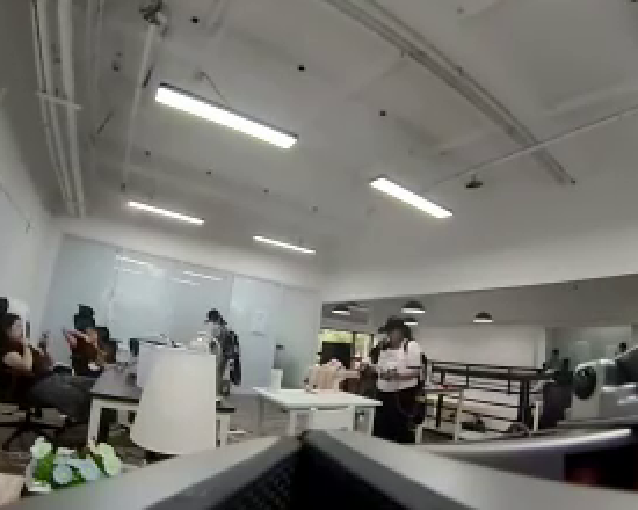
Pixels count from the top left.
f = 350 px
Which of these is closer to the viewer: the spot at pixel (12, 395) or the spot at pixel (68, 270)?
the spot at pixel (12, 395)
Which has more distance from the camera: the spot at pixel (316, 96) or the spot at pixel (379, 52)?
the spot at pixel (316, 96)
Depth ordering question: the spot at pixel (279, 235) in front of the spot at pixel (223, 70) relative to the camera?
no
